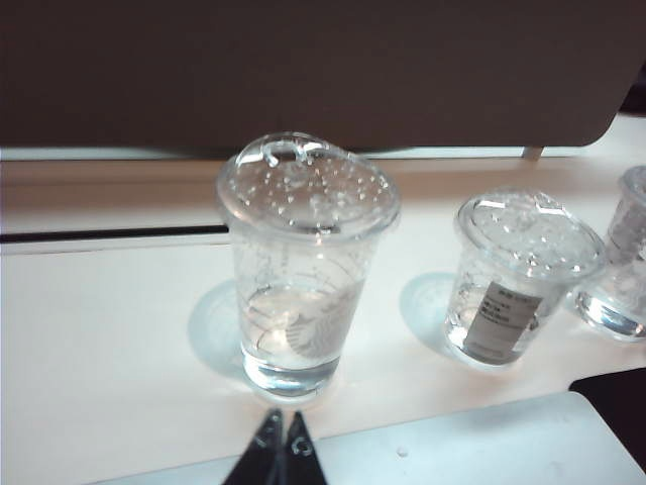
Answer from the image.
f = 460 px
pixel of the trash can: trash can not visible
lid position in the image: column 308, row 188
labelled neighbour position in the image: column 520, row 278
